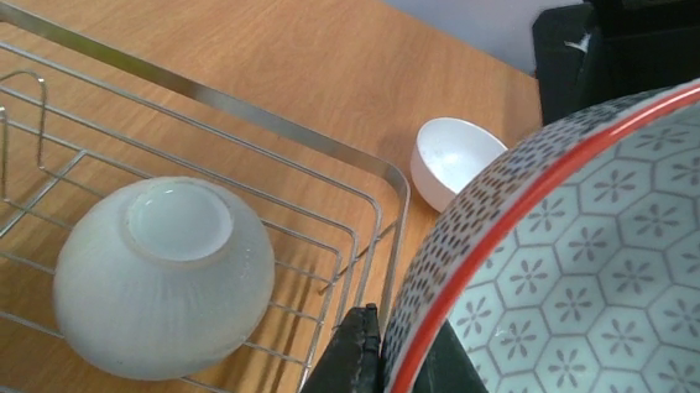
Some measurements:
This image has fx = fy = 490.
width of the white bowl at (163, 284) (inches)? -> 4.3 inches
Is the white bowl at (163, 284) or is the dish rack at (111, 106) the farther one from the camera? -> the dish rack
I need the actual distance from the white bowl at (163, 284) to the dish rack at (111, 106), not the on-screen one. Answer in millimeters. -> 232 millimeters
